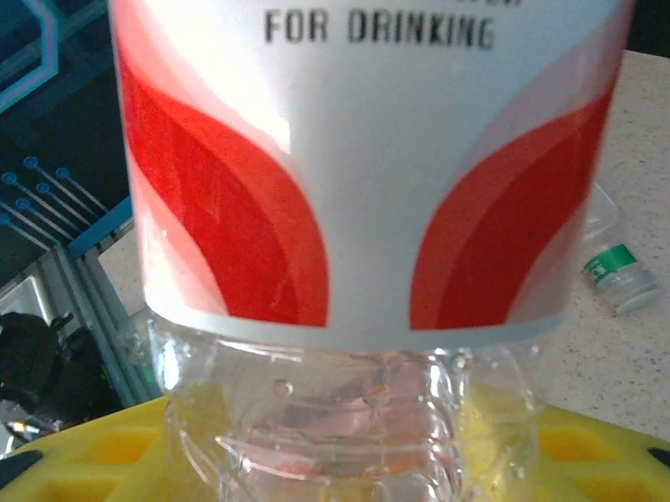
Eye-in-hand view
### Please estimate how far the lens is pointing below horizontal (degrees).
51°

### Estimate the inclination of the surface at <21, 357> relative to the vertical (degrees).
4°

